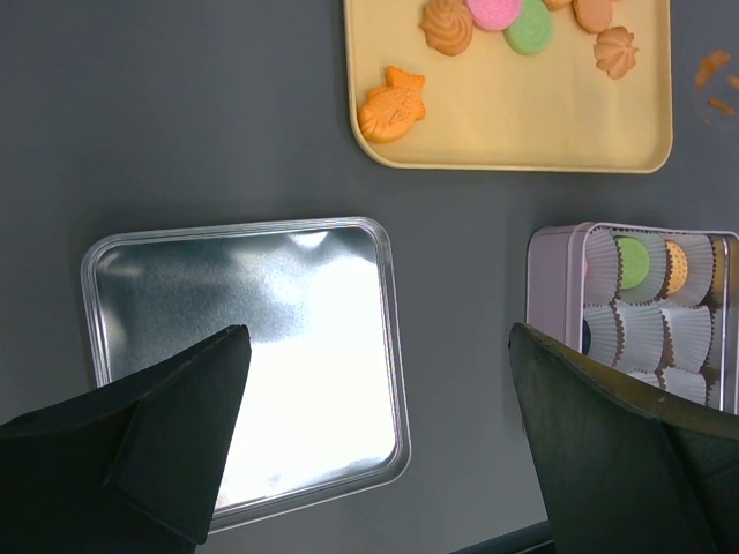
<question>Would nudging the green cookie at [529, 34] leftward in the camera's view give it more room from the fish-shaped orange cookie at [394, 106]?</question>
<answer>no</answer>
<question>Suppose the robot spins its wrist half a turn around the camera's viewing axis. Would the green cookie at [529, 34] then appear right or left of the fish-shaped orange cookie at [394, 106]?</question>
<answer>left</answer>
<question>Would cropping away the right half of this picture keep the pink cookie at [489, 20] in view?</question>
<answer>no</answer>
